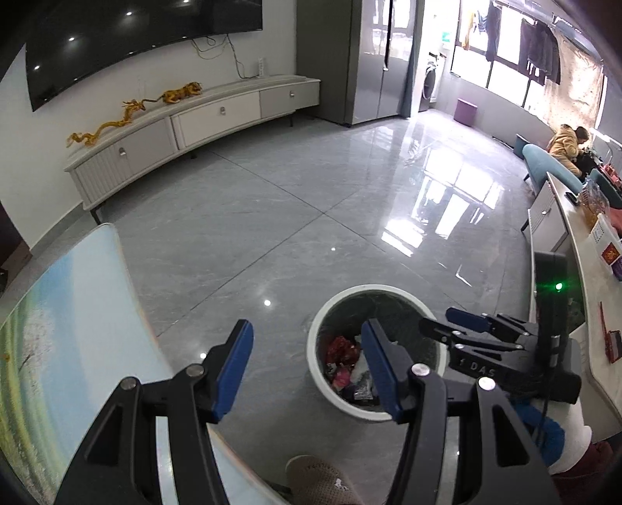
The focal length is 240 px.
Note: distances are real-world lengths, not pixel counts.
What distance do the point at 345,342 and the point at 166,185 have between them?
4.043 feet

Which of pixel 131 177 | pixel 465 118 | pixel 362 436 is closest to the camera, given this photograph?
pixel 362 436

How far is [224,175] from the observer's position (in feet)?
3.82

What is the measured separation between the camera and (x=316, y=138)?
4.849 ft

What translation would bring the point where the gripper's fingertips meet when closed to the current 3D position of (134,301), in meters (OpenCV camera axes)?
(-0.168, 0.003, 0.055)

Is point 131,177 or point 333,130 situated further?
point 333,130

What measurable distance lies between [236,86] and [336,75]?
74.5 centimetres

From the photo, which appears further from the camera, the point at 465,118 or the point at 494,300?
the point at 465,118

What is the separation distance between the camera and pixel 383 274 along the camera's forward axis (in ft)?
2.58

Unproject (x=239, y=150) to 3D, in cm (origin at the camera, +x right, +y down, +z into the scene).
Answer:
(-42.9, -70.4, 134.8)

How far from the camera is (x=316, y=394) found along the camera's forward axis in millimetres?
540

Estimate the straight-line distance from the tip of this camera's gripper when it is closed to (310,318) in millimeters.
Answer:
563

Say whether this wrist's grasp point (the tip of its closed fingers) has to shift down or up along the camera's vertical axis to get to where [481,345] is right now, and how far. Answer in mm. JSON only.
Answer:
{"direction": "down", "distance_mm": 32}

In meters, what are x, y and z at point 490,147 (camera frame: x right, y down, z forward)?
(2.213, -1.387, 1.998)

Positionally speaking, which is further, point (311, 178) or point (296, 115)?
point (296, 115)

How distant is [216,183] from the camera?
1.11 m

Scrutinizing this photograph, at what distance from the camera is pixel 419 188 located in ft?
3.79

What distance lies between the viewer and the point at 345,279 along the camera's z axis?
0.77 m

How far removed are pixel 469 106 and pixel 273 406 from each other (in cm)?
377.3

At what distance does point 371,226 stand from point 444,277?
353 mm

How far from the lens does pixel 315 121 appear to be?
1.72 metres

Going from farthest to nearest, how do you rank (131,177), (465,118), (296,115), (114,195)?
(465,118), (296,115), (114,195), (131,177)

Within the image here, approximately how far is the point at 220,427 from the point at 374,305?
18.97 inches

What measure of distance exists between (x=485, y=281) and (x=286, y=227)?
84.5 centimetres

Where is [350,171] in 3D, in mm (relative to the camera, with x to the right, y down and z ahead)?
(228, -491, 1211)

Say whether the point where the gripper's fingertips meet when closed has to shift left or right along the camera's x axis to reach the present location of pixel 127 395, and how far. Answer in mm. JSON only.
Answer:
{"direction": "left", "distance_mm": 64}

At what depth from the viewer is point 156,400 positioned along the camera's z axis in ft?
0.21
